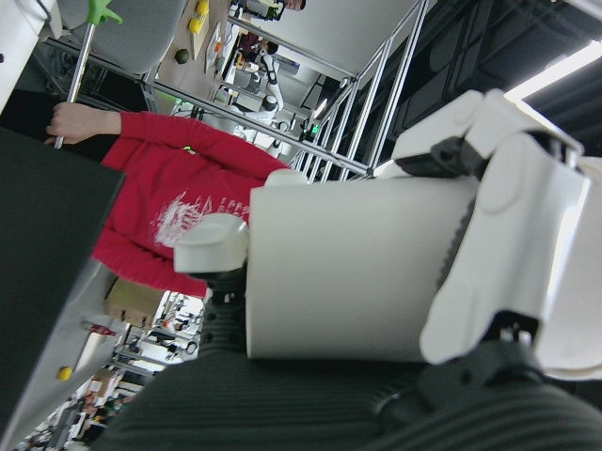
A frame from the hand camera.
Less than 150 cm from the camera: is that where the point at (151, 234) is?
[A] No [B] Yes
B
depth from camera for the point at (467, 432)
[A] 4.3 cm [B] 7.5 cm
B
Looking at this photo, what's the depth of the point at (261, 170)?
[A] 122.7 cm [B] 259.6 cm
A
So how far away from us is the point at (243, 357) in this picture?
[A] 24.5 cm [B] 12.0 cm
B
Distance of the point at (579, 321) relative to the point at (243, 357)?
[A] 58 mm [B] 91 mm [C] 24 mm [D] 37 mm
B
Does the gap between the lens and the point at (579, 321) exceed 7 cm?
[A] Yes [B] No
A
